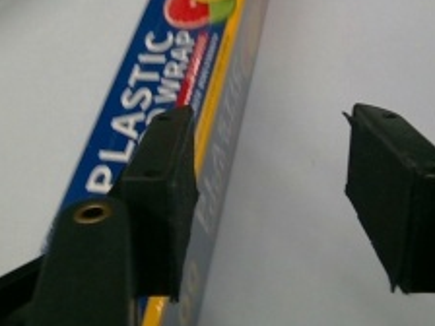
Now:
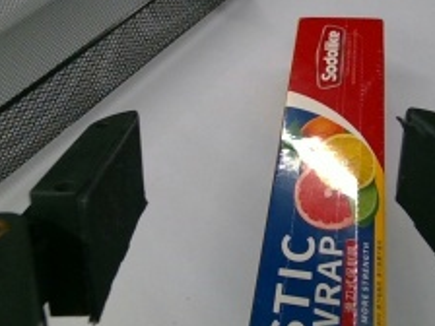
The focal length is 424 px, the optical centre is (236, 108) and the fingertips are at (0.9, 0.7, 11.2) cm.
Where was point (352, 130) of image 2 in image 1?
out of view
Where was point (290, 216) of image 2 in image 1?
[157, 18]
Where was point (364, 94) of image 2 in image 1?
out of view
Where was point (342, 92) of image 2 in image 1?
out of view
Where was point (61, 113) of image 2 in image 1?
out of view
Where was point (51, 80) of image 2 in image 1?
out of view
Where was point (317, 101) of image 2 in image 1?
out of view
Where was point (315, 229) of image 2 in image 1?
[175, 27]
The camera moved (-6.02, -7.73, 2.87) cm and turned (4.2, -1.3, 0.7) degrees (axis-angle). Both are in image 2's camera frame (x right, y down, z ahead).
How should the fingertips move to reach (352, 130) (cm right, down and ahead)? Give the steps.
Match in image 1: out of view, so can't triangulate
Estimated depth ≈ 21.4 cm
Right of the camera = (x - centre x) * depth / focal length = (352 - 236) * 21.4 / 424 = 5.9 cm
Down from the camera = (y - centre y) * depth / focal length = (130 - 108) * 21.4 / 424 = 1.1 cm
From the fingertips = (right, down, depth) - fingertips = (5.9, 1.1, 21.4) - (0.9, 0.7, 11.2) = (5.0, 0.4, 10.2) cm
Between the fingers? no
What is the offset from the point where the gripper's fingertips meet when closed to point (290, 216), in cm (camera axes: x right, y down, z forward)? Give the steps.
Match in image 1: (157, 18)
Lens distortion: small
Without the rotation = (157, 18) rotated by (-4.2, 1.3, -0.7) degrees = (167, 51)
Disparity in y = 51 - 216 = -165 px
Pixels from centre = 51 - 108 = -57 px
Depth = (focal length * move down - pixels from centre * move ahead) / disparity = (424 * (-7.73) - (-57) * 2.87) / (-165) = (-3277.52 - (-163.59)) / (-165) = -3113.93 / (-165) = 18.9 cm
Right of the camera = (x - centre x) * depth / focal length = (290 - 236) * 18.9 / 424 = 2.4 cm
Down from the camera = (y - centre y) * depth / focal length = (216 - 108) * 18.9 / 424 = 4.8 cm
From the fingertips = (right, down, depth) - fingertips = (2.4, 4.8, 18.9) - (0.9, 0.7, 11.2) = (1.5, 4.1, 7.7) cm
Between the fingers? no
